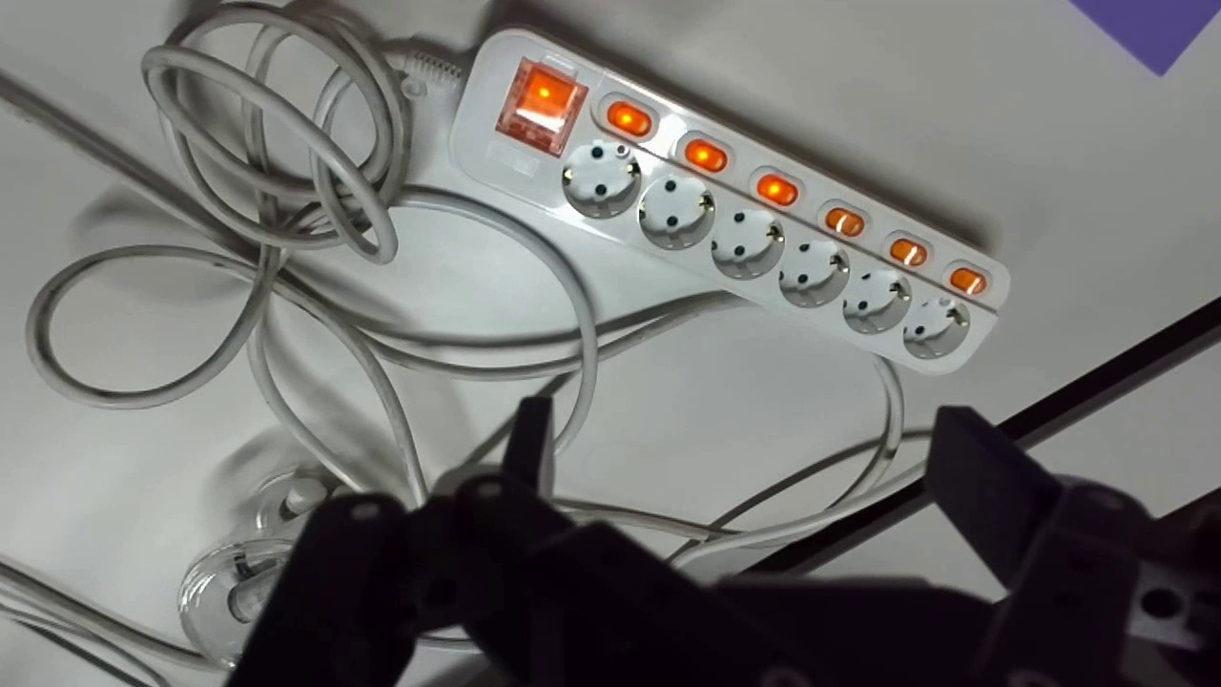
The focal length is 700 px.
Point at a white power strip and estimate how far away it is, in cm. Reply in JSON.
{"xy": [574, 139], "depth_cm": 33.0}
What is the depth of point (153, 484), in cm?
44.6
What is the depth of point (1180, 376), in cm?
47.6
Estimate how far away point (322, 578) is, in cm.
9.2
